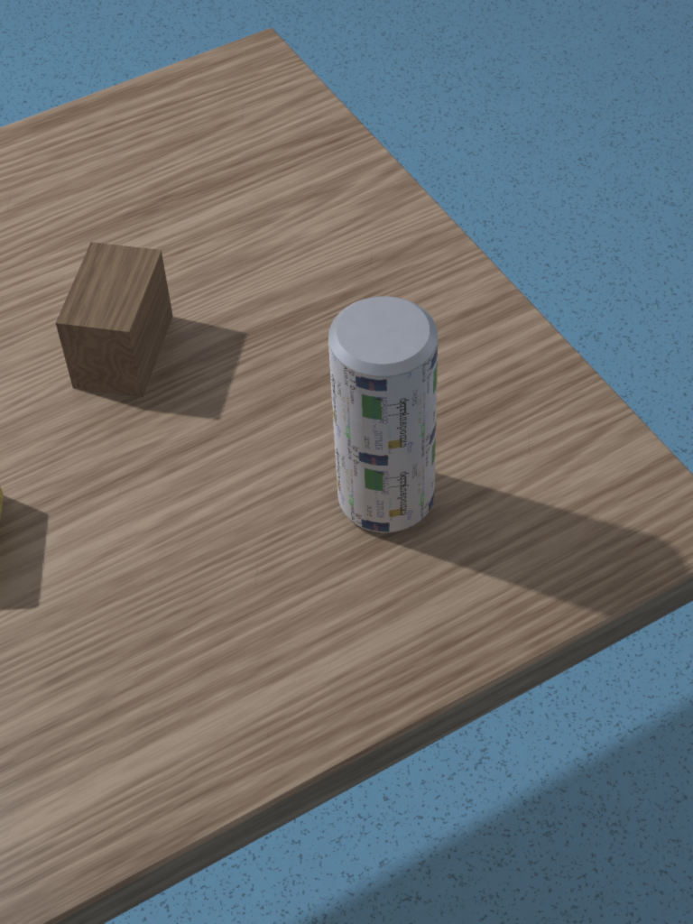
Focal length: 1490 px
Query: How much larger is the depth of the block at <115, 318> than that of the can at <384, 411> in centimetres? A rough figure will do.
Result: The block at <115, 318> sits deeper in the scene than the can at <384, 411>, by 11 cm.
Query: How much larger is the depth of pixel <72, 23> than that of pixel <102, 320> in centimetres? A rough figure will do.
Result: Pixel <72, 23> sits deeper in the scene than pixel <102, 320>, by 154 cm.
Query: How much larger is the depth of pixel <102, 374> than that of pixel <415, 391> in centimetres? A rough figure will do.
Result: Pixel <102, 374> sits deeper in the scene than pixel <415, 391>, by 15 cm.
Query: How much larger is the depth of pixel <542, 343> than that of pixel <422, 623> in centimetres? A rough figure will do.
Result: Pixel <542, 343> sits deeper in the scene than pixel <422, 623>, by 12 cm.
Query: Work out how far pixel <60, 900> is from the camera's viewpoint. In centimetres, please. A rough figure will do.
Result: From the lens, pixel <60, 900> is about 68 cm away.
